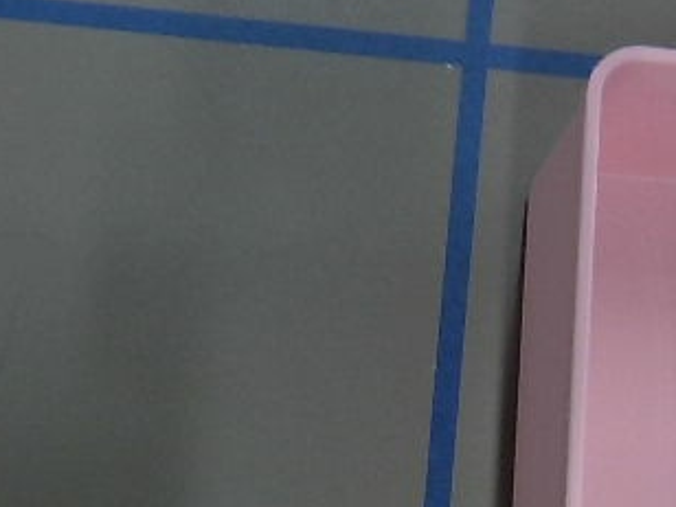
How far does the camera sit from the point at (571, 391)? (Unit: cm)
30.1 centimeters
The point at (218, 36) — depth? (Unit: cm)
40.8 centimeters
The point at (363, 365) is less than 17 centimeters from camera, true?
no
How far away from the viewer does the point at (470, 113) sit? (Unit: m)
0.409 meters
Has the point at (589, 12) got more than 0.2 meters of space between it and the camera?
yes
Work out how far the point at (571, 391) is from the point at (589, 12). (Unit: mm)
183 millimeters
